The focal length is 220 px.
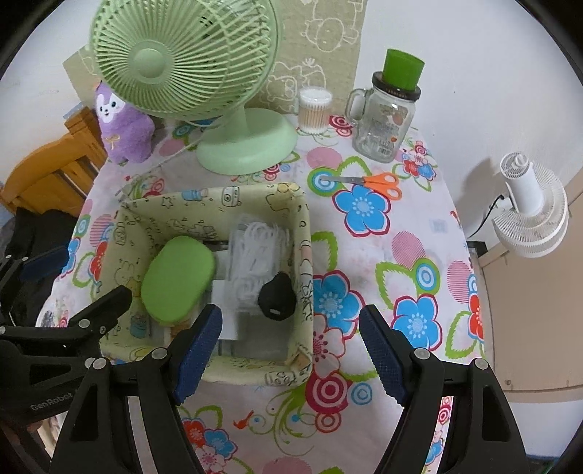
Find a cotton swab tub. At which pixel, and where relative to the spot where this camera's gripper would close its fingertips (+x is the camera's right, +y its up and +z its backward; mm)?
(315, 109), offset (41, 262, -182)

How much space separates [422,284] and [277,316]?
196mm

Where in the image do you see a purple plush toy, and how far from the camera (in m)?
(122, 126), 0.270 m

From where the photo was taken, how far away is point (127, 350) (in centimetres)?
13.4

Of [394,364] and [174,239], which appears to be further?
[174,239]

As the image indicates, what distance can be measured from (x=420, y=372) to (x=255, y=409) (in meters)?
0.202

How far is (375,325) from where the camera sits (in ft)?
0.315

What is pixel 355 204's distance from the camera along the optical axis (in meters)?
0.297

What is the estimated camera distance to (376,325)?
95 mm

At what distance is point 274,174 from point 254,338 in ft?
0.748

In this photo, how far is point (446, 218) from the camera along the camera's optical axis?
289mm

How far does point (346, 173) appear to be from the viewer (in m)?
0.320

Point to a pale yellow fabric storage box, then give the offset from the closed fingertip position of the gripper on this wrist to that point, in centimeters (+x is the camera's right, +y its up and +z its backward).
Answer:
(304, 233), offset (1.0, 4.8, -4.1)

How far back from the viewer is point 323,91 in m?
0.305

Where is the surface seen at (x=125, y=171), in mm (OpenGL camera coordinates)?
(-331, 158, -342)

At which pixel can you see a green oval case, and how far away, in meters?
(177,277), 0.203 meters

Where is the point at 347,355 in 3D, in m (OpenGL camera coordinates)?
(0.062, -0.115, -0.219)

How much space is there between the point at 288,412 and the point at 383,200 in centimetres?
30.0

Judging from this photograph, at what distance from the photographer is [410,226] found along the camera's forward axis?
0.926ft

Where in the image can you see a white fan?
(528,208)

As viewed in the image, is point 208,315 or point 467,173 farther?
point 467,173

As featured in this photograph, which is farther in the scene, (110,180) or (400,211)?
(110,180)

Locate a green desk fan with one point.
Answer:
(182, 55)
